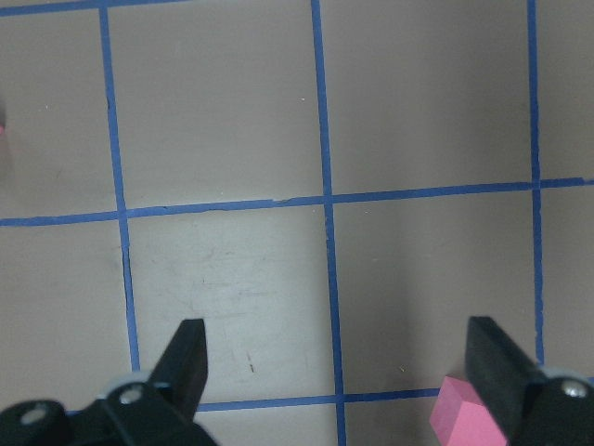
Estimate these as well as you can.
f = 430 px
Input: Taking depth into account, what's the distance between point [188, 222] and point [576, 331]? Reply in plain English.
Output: Taking depth into account, point [188, 222] and point [576, 331] are 47.2 cm apart.
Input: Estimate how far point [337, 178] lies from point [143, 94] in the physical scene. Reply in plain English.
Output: The distance of point [143, 94] from point [337, 178] is about 24.0 cm.
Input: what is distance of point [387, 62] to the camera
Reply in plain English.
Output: From the lens, point [387, 62] is about 49.0 cm away.
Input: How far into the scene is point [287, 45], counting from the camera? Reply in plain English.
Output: Along the camera's viewing axis, point [287, 45] is 48.9 cm out.
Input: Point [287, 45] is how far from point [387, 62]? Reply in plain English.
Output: The distance from point [387, 62] to point [287, 45] is 11.5 cm.
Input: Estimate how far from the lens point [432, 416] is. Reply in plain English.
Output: The image puts point [432, 416] at a depth of 51.2 cm.
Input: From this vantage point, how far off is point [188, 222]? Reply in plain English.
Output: Point [188, 222] sits 50.2 cm from the camera.
